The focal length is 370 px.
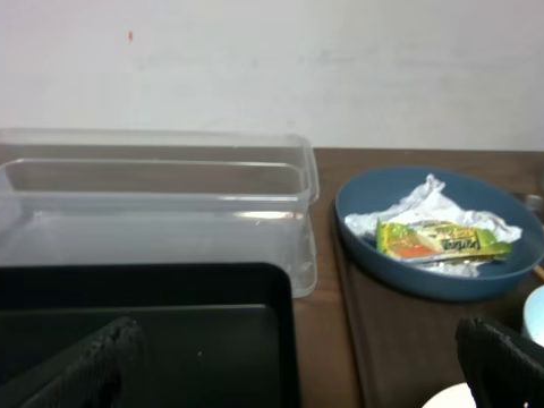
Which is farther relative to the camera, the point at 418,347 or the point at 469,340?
the point at 418,347

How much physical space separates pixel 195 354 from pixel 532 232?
0.324 meters

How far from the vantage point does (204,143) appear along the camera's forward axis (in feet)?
1.303

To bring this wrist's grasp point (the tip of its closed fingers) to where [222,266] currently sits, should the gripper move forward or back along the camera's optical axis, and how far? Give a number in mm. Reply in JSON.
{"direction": "forward", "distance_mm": 213}

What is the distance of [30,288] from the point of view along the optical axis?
31.2 centimetres

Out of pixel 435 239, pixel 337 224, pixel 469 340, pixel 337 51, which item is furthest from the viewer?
pixel 337 51

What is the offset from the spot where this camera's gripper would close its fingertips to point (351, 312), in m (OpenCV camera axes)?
(0.063, 0.059, 0.215)

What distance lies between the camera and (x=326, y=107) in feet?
1.911

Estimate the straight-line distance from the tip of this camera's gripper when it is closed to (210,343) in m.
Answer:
0.211

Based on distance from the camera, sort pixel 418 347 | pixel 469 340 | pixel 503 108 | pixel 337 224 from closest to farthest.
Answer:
pixel 469 340
pixel 418 347
pixel 337 224
pixel 503 108

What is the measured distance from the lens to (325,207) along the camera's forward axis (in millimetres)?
456

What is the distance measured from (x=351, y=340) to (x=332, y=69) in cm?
41.1

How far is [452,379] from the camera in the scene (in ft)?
0.841

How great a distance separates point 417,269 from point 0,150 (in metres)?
0.420

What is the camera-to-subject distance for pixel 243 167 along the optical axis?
40.3 cm

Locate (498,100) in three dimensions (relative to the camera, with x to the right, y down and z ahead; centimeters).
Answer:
(36.8, -16.9, 57.0)

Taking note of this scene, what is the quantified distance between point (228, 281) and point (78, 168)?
0.742 ft

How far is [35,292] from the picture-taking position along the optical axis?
1.027 ft

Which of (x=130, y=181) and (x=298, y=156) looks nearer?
(x=298, y=156)

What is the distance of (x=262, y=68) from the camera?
556 millimetres

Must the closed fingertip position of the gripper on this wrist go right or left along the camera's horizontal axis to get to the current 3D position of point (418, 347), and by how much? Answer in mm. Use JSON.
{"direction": "right", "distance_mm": 109}

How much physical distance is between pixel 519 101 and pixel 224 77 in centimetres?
47.6

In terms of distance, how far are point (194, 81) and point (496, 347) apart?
1.844 feet

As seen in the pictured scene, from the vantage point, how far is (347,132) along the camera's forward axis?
1.978 feet

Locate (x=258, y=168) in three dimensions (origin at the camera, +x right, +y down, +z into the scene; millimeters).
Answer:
(-13, -39, 401)

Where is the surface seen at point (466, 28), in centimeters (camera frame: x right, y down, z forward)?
(28.7, -25.8, 52.0)

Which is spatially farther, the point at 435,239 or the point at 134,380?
the point at 435,239
